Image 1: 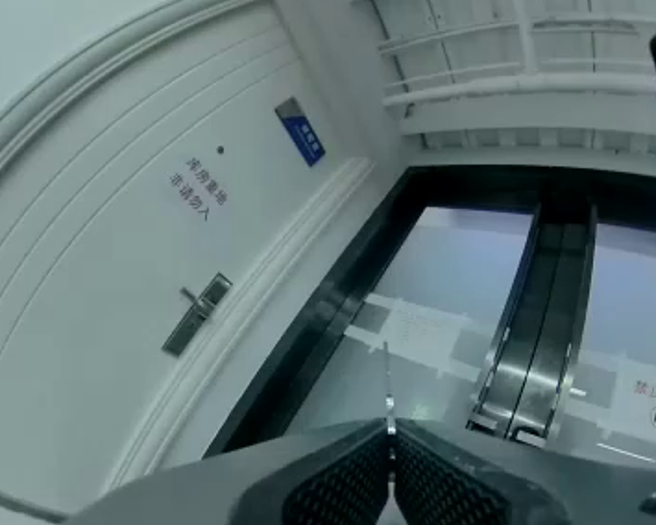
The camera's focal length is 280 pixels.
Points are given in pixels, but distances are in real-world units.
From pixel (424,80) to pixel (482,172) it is 0.59 m.
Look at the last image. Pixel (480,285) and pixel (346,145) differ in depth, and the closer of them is pixel (480,285).
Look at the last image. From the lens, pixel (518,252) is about 1.01 m away.
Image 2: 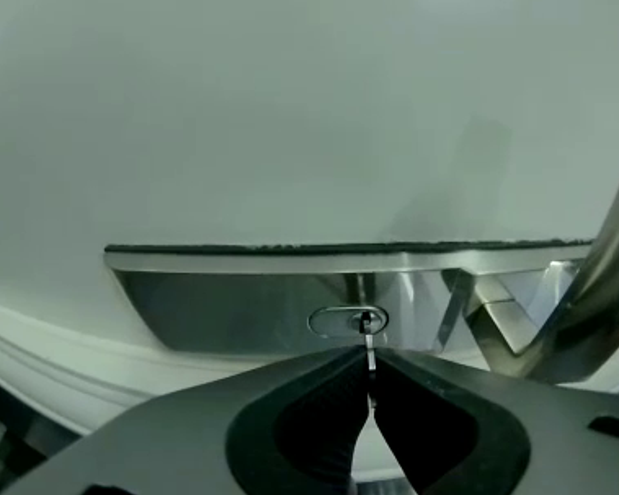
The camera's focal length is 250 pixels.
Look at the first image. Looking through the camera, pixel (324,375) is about 1.09 m away.
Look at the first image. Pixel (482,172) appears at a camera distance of 1.32 m.
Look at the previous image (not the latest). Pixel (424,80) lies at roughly 1.31 m from the camera.
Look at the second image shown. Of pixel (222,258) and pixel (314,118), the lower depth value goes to pixel (314,118).
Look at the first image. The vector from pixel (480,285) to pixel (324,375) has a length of 0.74 m.
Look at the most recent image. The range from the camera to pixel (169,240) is 0.11 m.
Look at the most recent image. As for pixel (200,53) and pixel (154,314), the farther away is pixel (154,314).
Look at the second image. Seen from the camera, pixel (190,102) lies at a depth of 0.08 m.
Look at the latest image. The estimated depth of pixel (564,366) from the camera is 0.07 m.
